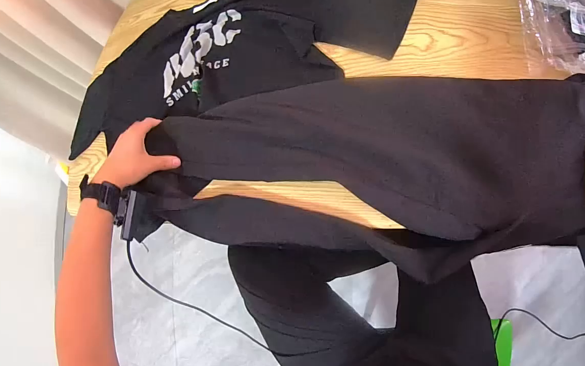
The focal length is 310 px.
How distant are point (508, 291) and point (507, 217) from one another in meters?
0.766

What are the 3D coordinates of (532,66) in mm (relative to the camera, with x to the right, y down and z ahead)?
(340, -178, 333)

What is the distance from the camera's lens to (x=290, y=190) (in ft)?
1.319

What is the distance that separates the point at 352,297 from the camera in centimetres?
106.8

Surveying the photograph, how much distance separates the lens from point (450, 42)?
390mm

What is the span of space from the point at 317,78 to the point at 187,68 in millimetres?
251

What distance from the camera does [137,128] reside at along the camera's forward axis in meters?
0.441

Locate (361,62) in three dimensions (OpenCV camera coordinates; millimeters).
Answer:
(95, -177, 425)

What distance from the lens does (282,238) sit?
1.328 ft

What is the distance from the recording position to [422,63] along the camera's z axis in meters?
0.396

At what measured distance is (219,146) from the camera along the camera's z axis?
0.441 m

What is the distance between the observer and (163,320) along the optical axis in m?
1.360

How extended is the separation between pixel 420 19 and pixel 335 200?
0.313 meters

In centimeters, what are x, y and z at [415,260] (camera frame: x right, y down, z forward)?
(15.2, 9.9, 36.2)

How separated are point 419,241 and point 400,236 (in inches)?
0.97

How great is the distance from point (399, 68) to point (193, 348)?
1.408m

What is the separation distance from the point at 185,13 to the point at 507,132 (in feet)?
2.170

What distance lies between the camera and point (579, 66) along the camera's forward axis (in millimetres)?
289
